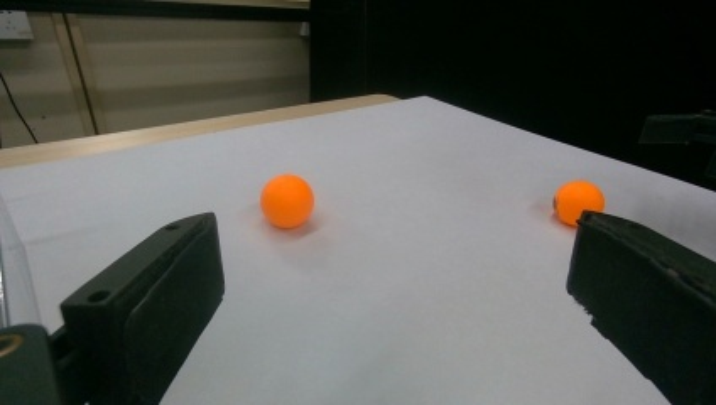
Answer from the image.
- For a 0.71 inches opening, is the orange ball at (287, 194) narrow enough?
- No
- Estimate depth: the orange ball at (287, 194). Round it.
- 0.26 meters
